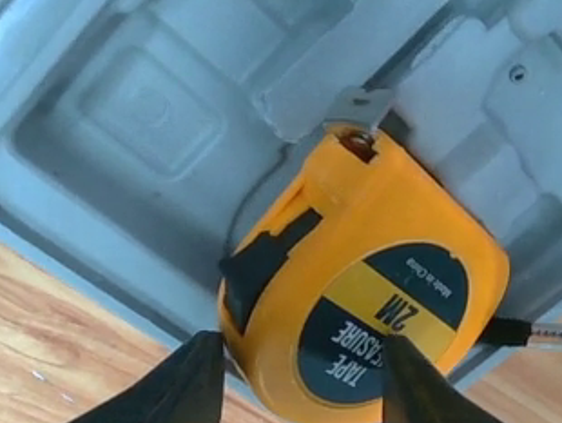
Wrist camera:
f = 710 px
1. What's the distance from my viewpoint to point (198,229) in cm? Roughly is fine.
roughly 16 centimeters
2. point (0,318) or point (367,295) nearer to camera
point (367,295)
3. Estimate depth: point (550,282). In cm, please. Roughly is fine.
roughly 16 centimeters
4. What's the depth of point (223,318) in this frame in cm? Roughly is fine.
roughly 14 centimeters
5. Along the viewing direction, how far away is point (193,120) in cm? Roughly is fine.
roughly 15 centimeters
